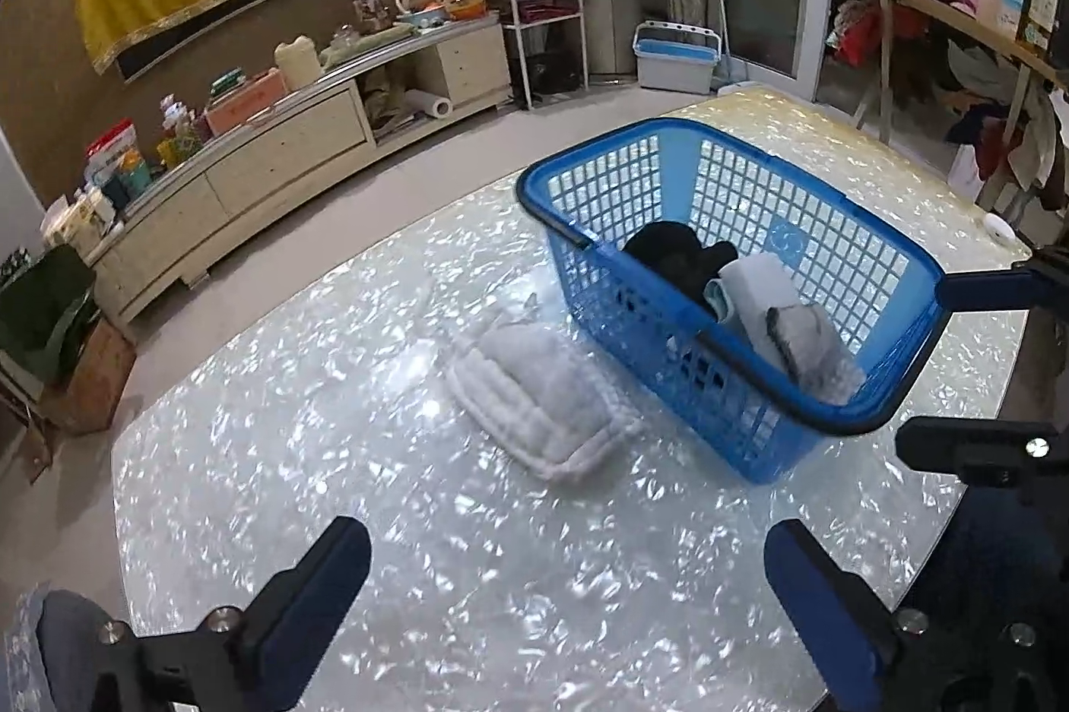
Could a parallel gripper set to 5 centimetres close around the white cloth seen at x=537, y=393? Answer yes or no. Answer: No.
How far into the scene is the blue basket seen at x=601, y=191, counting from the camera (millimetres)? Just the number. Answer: 335
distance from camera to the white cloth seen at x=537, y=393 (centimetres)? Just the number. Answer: 32.7
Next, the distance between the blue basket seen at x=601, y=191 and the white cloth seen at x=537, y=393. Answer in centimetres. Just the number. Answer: 16.1
